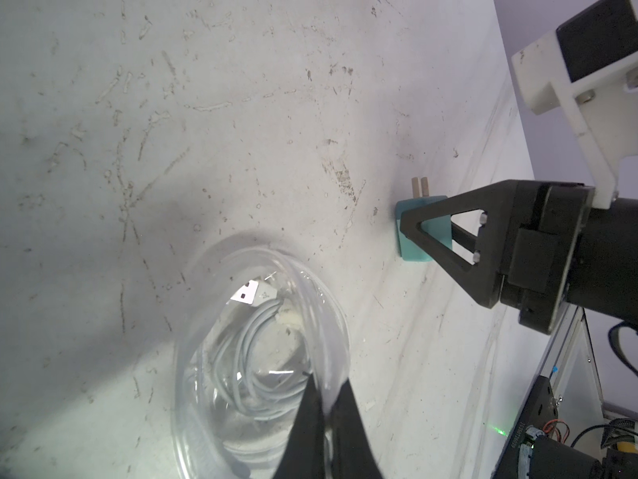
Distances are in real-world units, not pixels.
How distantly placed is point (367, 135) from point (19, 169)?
190 millimetres

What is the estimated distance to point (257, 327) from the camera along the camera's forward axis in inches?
5.97

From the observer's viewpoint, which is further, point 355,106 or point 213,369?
point 355,106

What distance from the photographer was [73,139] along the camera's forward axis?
117 mm

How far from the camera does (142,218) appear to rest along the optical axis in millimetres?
128

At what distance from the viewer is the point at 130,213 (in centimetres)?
12.6

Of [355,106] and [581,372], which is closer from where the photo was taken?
[355,106]

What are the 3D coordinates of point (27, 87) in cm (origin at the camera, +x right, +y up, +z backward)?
(-11.4, 5.6, -11.0)

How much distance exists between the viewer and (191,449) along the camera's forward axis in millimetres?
133

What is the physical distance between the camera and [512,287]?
145 millimetres

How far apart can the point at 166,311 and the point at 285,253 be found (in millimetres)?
66

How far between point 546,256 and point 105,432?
209 mm

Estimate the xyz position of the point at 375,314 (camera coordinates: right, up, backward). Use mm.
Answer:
(43, -53, -202)

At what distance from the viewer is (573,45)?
0.408 ft

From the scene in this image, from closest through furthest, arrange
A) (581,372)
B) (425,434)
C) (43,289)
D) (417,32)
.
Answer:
(43,289) < (425,434) < (417,32) < (581,372)

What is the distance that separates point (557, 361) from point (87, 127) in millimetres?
584

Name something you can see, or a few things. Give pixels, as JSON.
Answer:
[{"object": "clear case", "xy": [203, 353]}, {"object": "coiled white cable", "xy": [245, 373]}]

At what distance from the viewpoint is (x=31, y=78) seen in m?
0.111
